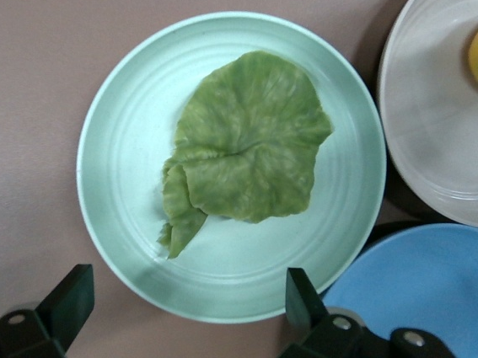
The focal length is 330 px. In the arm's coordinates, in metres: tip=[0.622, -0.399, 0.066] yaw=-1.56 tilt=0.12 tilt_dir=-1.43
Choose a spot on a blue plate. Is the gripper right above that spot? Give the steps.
Blue plate: pixel (415, 280)
Where the gripper would land: (185, 245)
Error right in the picture: about 0.183 m
Error up in the picture: about -0.045 m
Picture right, in the arm's axes = (cos(yaw), sin(yaw)) = (cos(-1.56), sin(-1.56)) = (0.011, -1.000)
Picture up, in the arm's axes = (-sin(yaw), cos(yaw)) = (1.000, 0.011)
Move = error right * picture right + error up * picture up = 0.183 * (0.011, -1.000) + (-0.045) * (1.000, 0.011) = (-0.043, -0.183) m
Target = tip + move = (0.622, -0.399) + (-0.043, -0.183) = (0.579, -0.582) m
Length of the move = sqrt((-0.043)^2 + (-0.183)^2) = 0.188 m
Lined up (within 0.02 m)? 0.188 >= 0.02, so no
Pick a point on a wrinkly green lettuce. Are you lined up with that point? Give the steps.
Wrinkly green lettuce: pixel (254, 125)
Where the gripper would land: (185, 245)
Error right in the picture: about 0.048 m
Error up in the picture: about 0.079 m
Picture right, in the arm's axes = (cos(yaw), sin(yaw)) = (cos(-1.56), sin(-1.56)) = (0.011, -1.000)
Picture up, in the arm's axes = (-sin(yaw), cos(yaw)) = (1.000, 0.011)
Move = error right * picture right + error up * picture up = 0.048 * (0.011, -1.000) + 0.079 * (1.000, 0.011) = (0.080, -0.047) m
Target = tip + move = (0.622, -0.399) + (0.080, -0.047) = (0.702, -0.446) m
Length of the move = sqrt(0.080^2 + (-0.047)^2) = 0.093 m
Lined up (within 0.02 m)? 0.093 >= 0.02, so no
